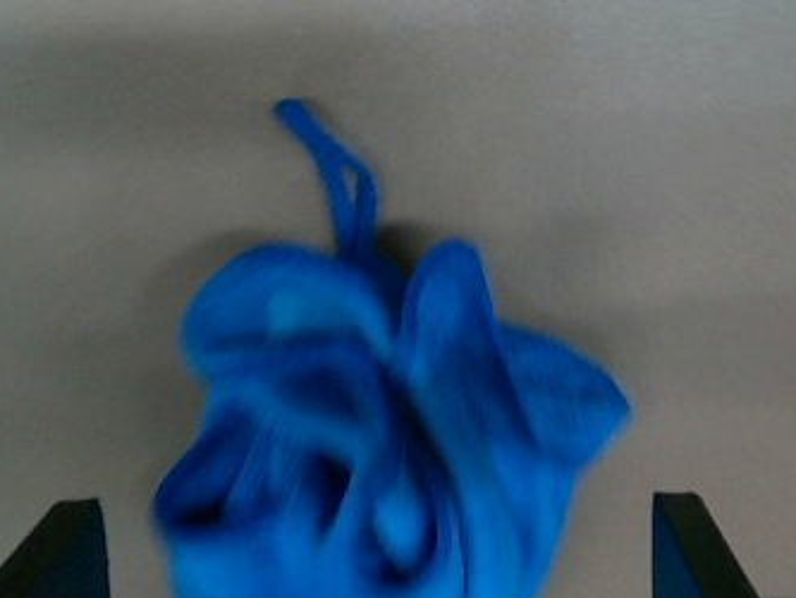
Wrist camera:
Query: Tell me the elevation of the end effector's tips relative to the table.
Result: 0.090 m.
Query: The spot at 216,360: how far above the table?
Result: 0.029 m.
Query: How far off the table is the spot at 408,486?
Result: 0.044 m.
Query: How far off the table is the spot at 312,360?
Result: 0.035 m.
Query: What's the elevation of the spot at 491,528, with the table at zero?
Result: 0.043 m.
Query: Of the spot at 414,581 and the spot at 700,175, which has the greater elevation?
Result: The spot at 414,581.
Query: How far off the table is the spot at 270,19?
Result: 0.000 m.
